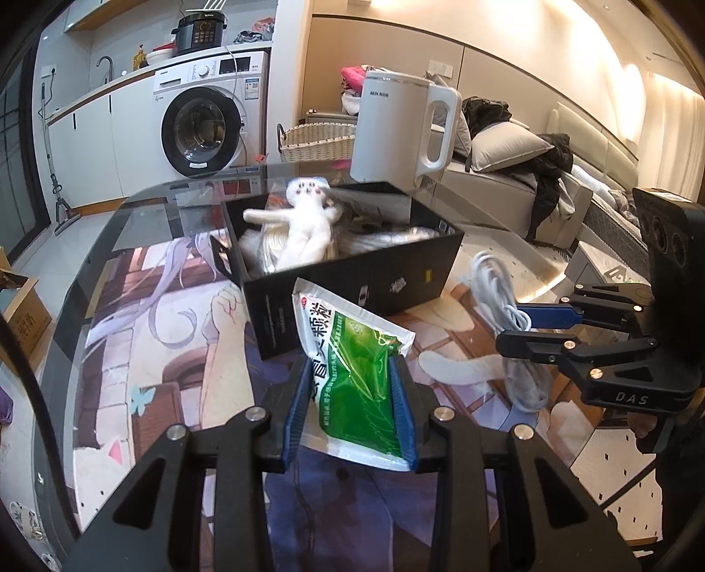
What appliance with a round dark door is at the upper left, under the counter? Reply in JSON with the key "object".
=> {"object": "washing machine"}
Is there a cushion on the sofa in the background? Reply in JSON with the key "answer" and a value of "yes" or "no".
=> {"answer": "yes"}
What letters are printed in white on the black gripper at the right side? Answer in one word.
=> DAS
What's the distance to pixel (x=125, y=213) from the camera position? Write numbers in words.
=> fifteen inches
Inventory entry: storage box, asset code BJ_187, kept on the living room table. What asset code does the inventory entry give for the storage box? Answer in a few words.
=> BJ_187
